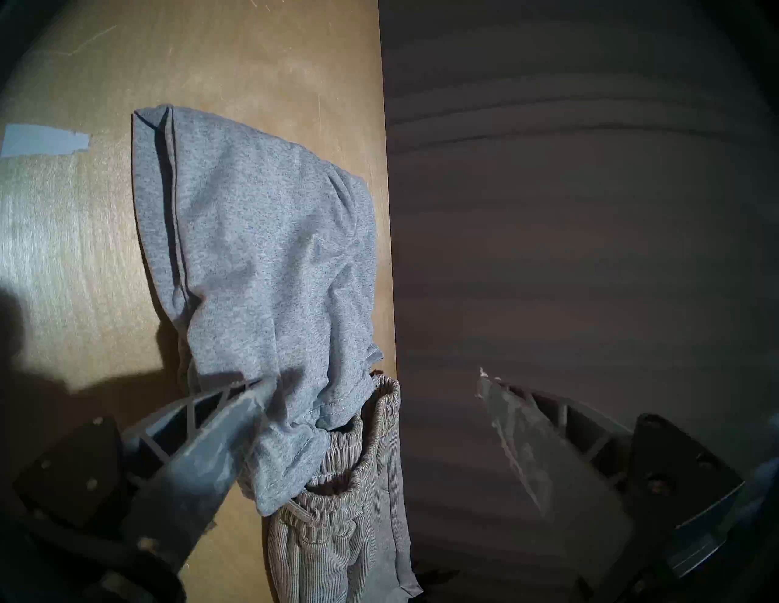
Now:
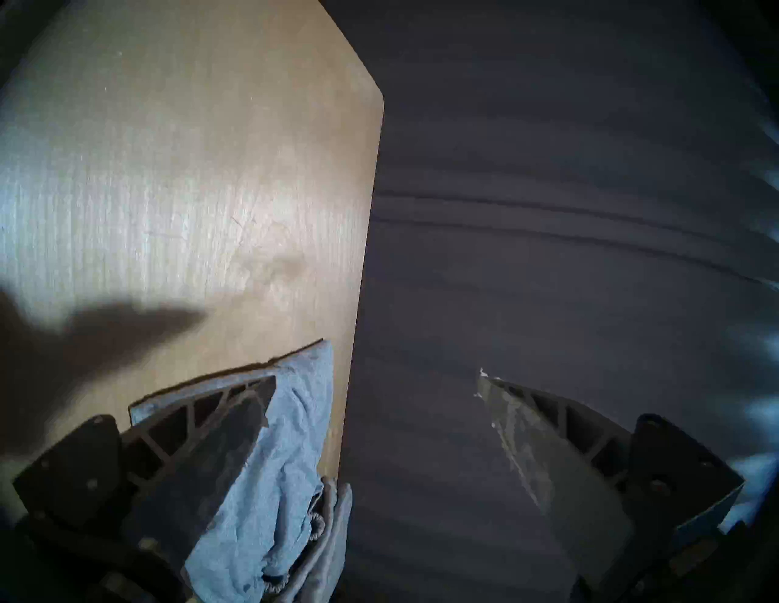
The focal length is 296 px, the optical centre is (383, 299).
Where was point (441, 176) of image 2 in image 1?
[449, 89]
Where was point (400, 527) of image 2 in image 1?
[472, 472]
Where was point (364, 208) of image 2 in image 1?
[376, 60]
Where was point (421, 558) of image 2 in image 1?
[499, 504]
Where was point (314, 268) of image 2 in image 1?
[333, 86]
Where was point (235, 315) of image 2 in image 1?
[253, 77]
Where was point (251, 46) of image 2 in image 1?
out of view
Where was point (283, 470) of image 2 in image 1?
[330, 289]
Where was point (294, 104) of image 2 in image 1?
out of view
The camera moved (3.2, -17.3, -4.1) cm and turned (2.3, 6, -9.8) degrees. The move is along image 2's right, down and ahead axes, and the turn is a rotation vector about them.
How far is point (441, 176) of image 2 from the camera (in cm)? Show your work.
Match in image 1: (449, 89)
Lens distortion: too large to triangulate
Depth by eye ≈ 88.7 cm
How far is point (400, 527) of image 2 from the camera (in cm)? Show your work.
Match in image 1: (472, 472)
Lens distortion: too large to triangulate
Depth by eye ≈ 98.0 cm
